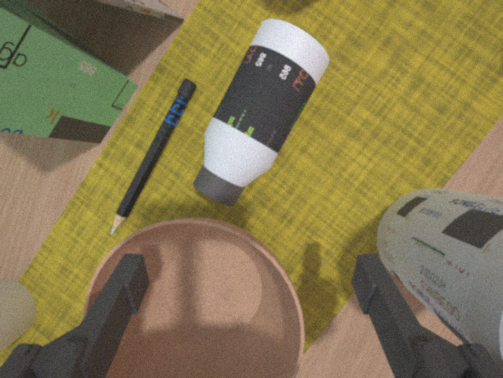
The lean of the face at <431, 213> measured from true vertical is 0°.
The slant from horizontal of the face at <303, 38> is 15°.
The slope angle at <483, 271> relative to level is 90°.
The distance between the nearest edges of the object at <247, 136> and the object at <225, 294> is 0.010 meters.
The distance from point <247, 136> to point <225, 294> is 0.114 meters.
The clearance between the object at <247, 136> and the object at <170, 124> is 0.028 meters.
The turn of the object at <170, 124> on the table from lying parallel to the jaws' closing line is 60°.
